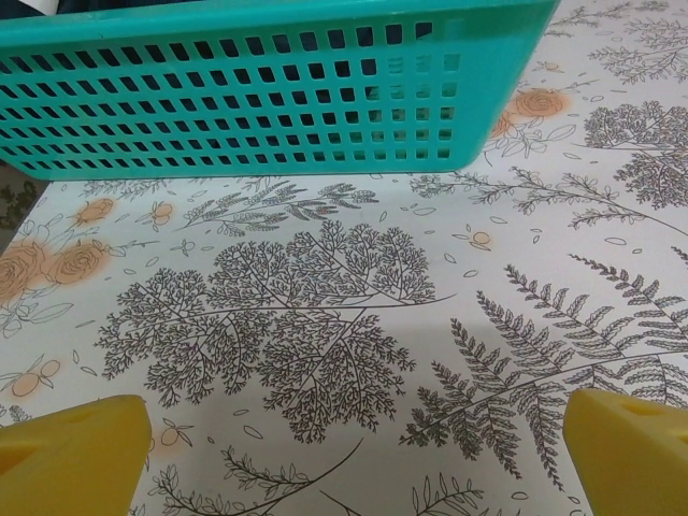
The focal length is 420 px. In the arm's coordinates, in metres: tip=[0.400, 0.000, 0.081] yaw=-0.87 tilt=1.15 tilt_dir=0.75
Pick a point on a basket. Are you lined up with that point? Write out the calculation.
Basket: pixel (211, 86)
Spot straight below the gripper: (377, 479)
Gap right in the picture ≈ -0.058 m
Gap up in the picture ≈ 0.138 m
Picture right, in the arm's axes = (cos(yaw), sin(yaw)) = (cos(-0.87), sin(-0.87)) = (0.645, -0.764)
Picture up, in the arm's axes = (-sin(yaw), cos(yaw)) = (0.764, 0.645)
Move = gap right × picture right + gap up × picture up = -0.058 × (0.645, -0.764) + 0.138 × (0.764, 0.645) = (0.068, 0.133) m
Target = tip + move = (0.400, 0.000) + (0.068, 0.133) = (0.468, 0.133) m
Distance to move = √(0.068² + 0.133²) = 0.149 m
Lined up (within 0.02 m)? 0.149 ≥ 0.02, so no
